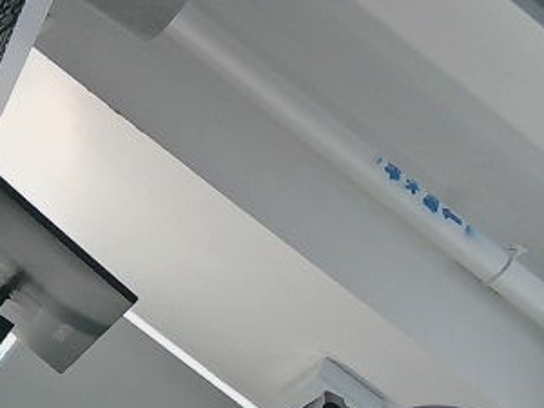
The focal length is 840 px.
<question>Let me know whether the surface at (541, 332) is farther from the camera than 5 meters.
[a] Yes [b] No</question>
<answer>[b]</answer>
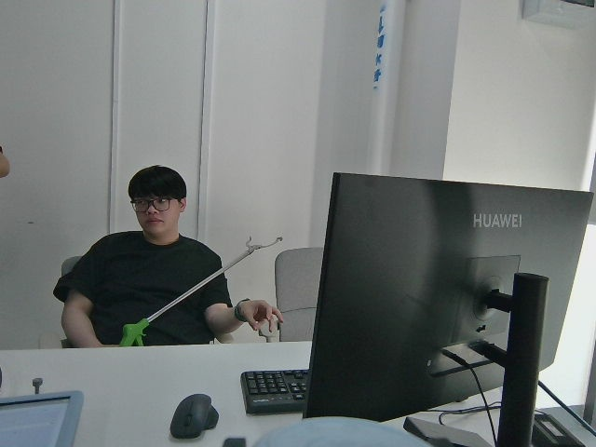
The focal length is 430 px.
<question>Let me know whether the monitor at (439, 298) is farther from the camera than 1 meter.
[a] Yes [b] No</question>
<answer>[b]</answer>
